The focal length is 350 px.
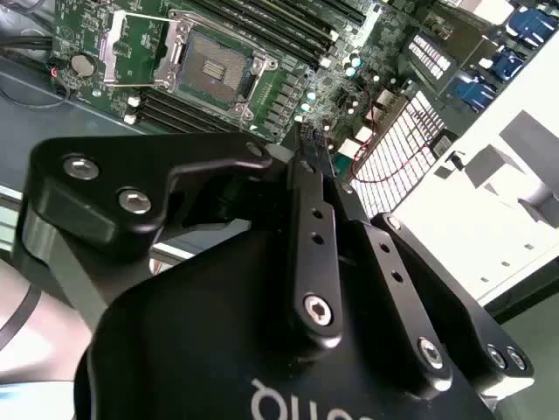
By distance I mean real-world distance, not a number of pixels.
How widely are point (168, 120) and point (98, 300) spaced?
0.32 meters

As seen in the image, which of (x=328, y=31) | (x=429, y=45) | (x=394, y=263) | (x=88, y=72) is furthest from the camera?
(x=88, y=72)

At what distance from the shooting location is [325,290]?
0.07 meters

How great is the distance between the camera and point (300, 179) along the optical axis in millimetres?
114

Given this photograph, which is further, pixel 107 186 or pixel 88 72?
pixel 88 72

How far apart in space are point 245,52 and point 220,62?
0.083 feet

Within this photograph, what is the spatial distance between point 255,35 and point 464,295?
0.28m

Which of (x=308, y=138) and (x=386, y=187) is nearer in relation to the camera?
(x=308, y=138)

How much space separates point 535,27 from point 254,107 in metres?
0.23

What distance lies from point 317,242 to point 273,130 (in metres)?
0.28

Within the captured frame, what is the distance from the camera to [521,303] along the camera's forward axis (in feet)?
5.85

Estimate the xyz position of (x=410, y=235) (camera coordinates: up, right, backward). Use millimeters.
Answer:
(-10, 49, -127)

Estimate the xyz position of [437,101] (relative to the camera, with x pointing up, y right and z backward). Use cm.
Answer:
(8.0, 11.8, -25.5)

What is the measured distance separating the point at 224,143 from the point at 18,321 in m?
0.41

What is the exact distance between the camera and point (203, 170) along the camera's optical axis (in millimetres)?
99

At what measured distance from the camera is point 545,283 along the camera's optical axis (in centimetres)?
168.5

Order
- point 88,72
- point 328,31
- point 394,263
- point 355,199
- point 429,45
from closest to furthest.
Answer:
point 394,263
point 355,199
point 429,45
point 328,31
point 88,72

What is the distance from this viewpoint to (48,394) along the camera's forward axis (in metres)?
0.38

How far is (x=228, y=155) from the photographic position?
0.352 ft

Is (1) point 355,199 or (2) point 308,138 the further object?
(2) point 308,138

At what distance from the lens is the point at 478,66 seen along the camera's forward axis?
20.6 cm

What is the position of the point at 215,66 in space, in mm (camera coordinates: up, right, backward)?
(132, -58, -319)

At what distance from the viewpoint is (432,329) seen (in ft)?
0.27
